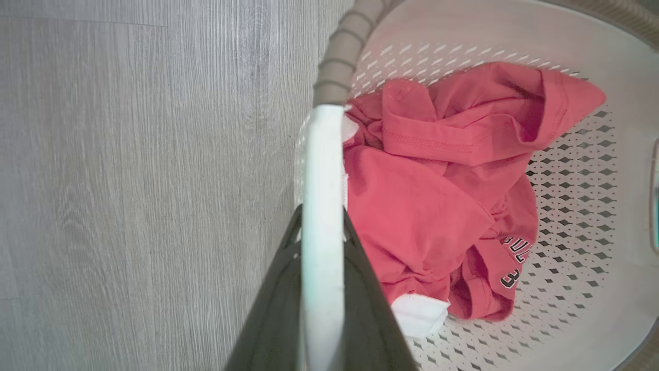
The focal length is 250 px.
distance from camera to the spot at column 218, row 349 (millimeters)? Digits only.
338
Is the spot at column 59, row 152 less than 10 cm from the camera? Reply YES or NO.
NO
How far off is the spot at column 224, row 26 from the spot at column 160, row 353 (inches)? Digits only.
16.8
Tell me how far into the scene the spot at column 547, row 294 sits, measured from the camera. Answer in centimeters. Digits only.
20.9
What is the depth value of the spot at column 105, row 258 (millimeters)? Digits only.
288
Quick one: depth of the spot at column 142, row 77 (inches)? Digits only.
11.2
